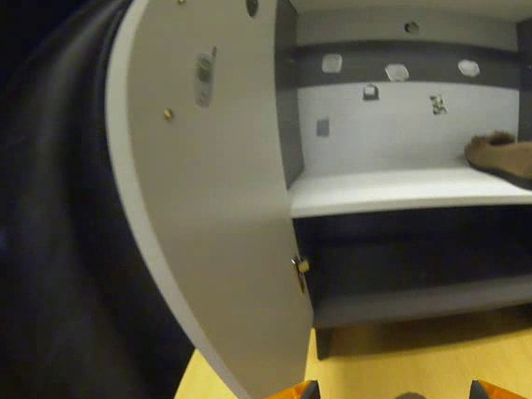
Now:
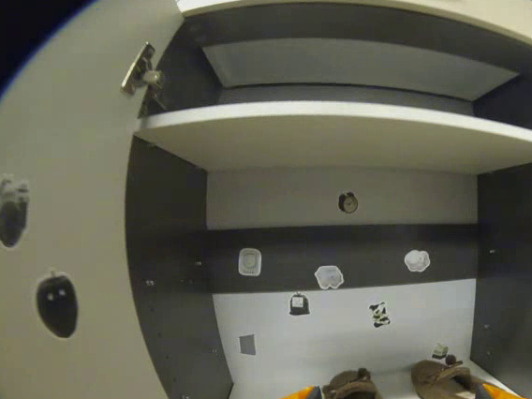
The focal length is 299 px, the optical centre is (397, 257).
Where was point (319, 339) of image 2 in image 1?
[386, 122]
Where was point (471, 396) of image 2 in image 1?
[508, 164]
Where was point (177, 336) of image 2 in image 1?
[282, 97]
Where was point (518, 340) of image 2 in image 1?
out of view
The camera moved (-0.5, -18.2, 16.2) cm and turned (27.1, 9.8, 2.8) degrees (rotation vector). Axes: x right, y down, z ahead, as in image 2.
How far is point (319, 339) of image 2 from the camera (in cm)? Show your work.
Same point in image 1: (386, 122)
Lens distortion: too large to triangulate
Estimated depth ≈ 49.3 cm
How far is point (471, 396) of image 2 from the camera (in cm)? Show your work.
Same point in image 1: (508, 164)
Lens distortion: too large to triangulate
Estimated depth ≈ 39.8 cm
